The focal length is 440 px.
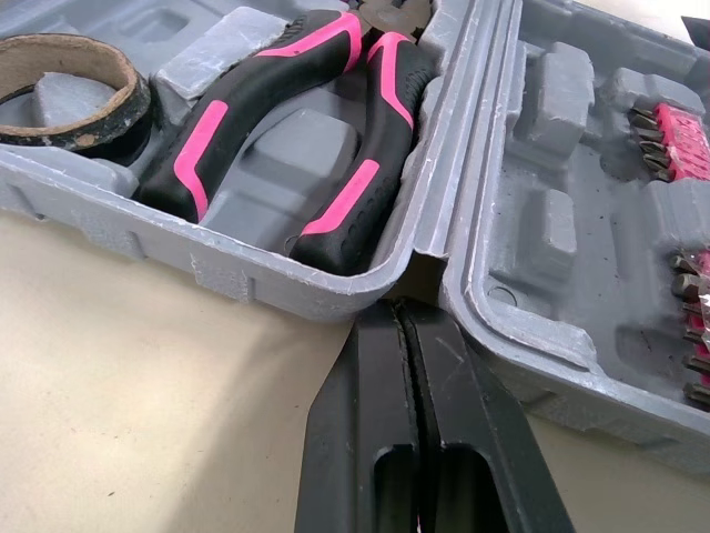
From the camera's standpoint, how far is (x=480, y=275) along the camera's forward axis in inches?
3.45

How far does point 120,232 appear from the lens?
0.088 metres

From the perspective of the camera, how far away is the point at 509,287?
4.39 inches

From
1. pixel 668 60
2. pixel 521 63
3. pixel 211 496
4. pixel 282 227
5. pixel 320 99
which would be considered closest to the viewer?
pixel 211 496

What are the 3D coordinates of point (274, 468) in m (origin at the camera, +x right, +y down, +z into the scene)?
(-0.016, 0.037, 0.080)

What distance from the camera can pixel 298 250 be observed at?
89 millimetres

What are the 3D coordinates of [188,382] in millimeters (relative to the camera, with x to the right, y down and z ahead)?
(-34, 22, 86)

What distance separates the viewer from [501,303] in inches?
3.46

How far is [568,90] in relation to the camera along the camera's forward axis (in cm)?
15.2

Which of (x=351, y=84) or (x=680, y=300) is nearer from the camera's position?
(x=680, y=300)

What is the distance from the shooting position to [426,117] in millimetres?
125

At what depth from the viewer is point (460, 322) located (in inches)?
3.23

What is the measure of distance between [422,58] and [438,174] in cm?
5.8

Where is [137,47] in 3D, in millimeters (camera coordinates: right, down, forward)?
(-67, -68, 130)

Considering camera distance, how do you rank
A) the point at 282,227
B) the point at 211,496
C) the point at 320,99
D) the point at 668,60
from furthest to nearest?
the point at 668,60 > the point at 320,99 > the point at 282,227 > the point at 211,496

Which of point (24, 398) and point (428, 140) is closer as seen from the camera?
point (24, 398)

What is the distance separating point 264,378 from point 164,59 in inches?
4.04

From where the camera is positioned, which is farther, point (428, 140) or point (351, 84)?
point (351, 84)

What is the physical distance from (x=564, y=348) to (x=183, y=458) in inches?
2.93

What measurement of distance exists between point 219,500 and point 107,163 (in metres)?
0.074

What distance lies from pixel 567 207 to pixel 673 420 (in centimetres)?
6.3

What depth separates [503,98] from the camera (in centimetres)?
13.2
